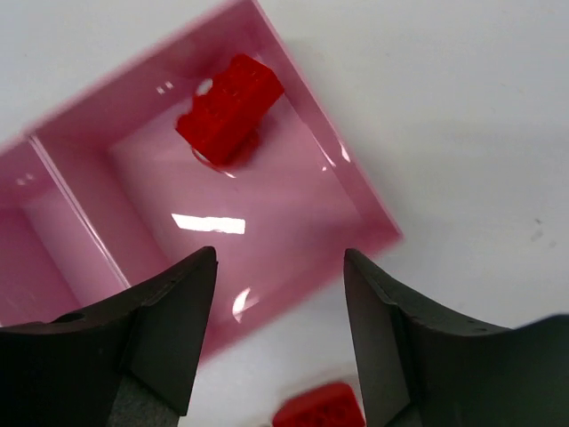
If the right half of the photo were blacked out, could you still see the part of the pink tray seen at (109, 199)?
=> yes
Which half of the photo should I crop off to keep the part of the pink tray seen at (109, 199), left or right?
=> right
